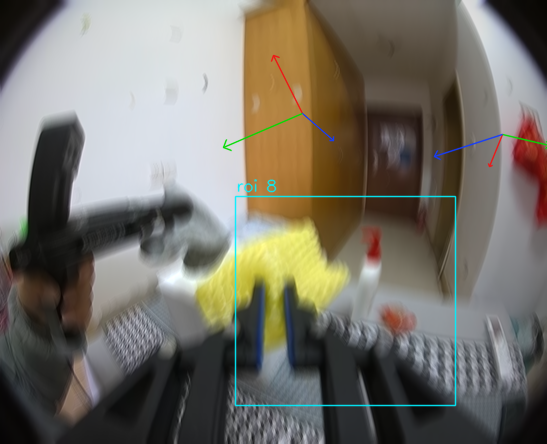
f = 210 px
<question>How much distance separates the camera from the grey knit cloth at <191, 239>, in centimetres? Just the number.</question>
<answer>18.5</answer>
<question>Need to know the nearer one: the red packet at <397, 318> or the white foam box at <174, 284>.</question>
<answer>white foam box</answer>
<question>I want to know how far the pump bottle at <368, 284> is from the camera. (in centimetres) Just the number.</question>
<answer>33.9</answer>
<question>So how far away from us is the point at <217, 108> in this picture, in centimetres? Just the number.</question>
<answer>133.3</answer>
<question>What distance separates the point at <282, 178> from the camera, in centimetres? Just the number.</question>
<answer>155.1</answer>
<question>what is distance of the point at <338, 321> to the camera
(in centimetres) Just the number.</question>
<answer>39.4</answer>
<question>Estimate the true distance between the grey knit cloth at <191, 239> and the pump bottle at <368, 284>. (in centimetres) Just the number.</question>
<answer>30.6</answer>
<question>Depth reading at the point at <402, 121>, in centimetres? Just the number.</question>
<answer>282.9</answer>
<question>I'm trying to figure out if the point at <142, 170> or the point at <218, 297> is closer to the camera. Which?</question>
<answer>point at <218, 297></answer>
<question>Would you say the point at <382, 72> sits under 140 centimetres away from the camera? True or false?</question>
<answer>False.</answer>
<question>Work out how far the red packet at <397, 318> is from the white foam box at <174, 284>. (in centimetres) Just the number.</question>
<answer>42.2</answer>
